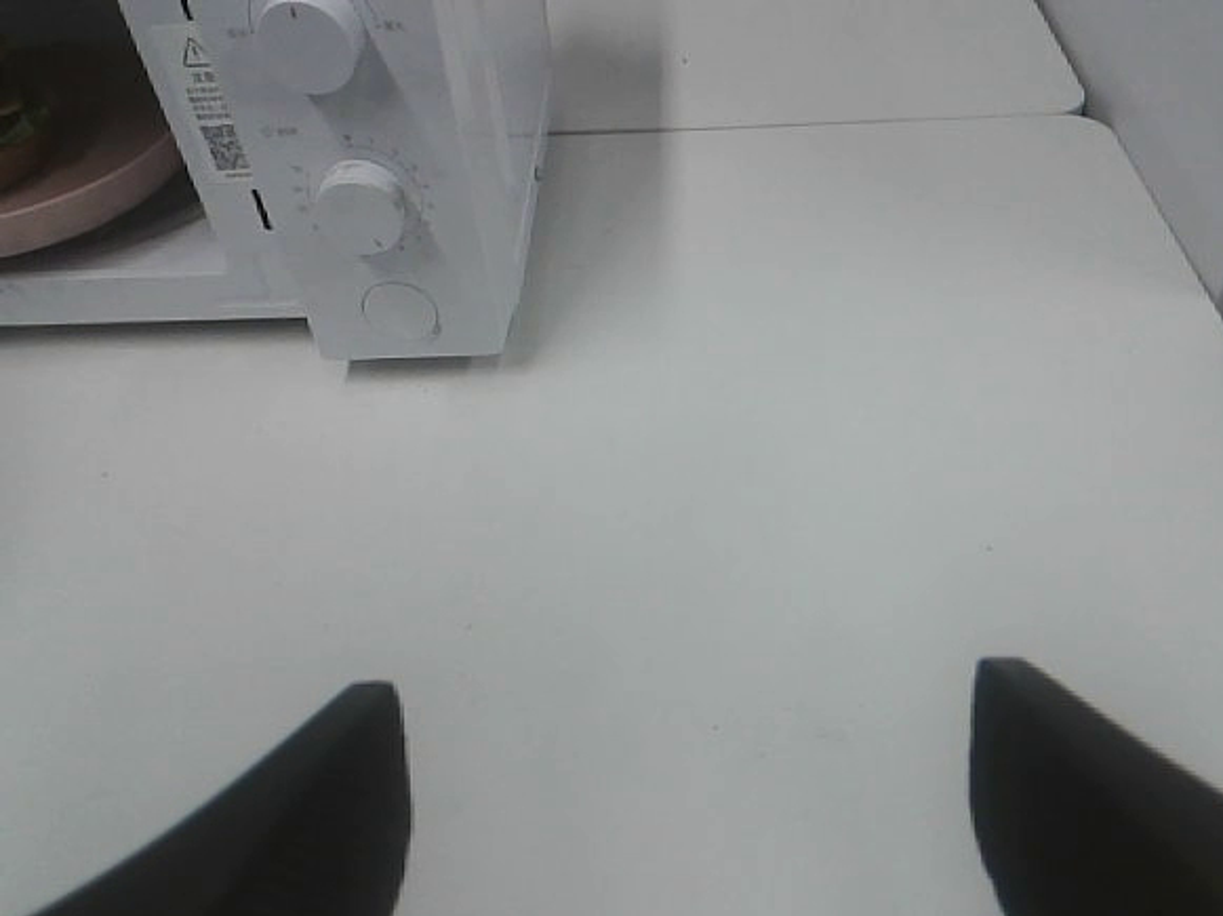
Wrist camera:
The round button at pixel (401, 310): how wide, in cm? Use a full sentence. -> The width across the round button at pixel (401, 310) works out to 3.3 centimetres.
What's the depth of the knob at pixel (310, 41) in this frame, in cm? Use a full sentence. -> The z-distance from the camera to the knob at pixel (310, 41) is 38.2 centimetres.
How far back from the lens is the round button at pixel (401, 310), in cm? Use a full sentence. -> The round button at pixel (401, 310) appears at a camera distance of 49.1 centimetres.
